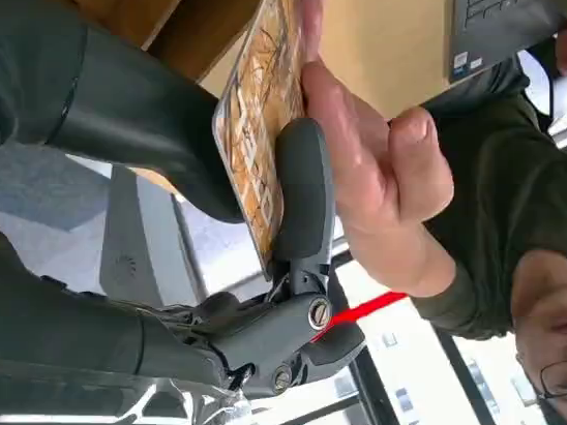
Between the spot at <348, 67> and the spot at <169, 242>, what's the distance (inches)?
My estimate is 43.3 inches.
Please tell me whether the spot at <404, 351> or the spot at <163, 257> is farther from the camera.
The spot at <404, 351> is the more distant one.
Is it the case that the spot at <430, 13> is closer to the camera than the spot at <169, 242>? Write 1 for yes and 0 for no.
1
whats closer to the camera the spot at <336, 0> or the spot at <348, 67>
The spot at <336, 0> is nearer.
So how far away from us is the spot at <405, 64> in this picture (inches)?
Close to 21.2 inches.
What's the 3D distance the spot at <163, 257> to the spot at <336, 0> (inches)?
My estimate is 43.9 inches.
